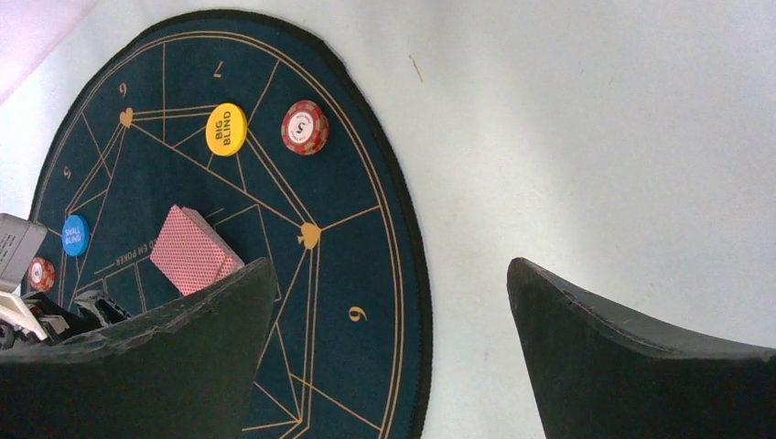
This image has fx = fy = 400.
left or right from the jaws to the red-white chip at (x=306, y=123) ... left
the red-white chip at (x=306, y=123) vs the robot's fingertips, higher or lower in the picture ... higher
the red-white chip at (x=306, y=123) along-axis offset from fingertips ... 18.4 cm
